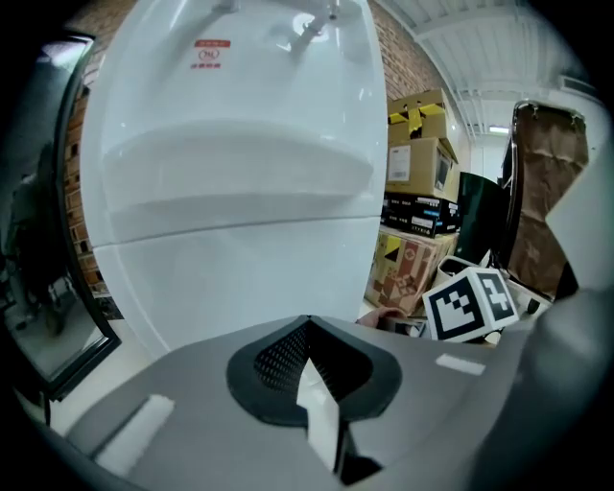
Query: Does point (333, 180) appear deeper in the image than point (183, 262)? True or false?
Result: True.
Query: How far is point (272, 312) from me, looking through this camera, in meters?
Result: 0.134 m.
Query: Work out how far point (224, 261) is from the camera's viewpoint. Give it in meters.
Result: 0.098 m.
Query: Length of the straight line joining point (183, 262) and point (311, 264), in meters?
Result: 0.105 m.
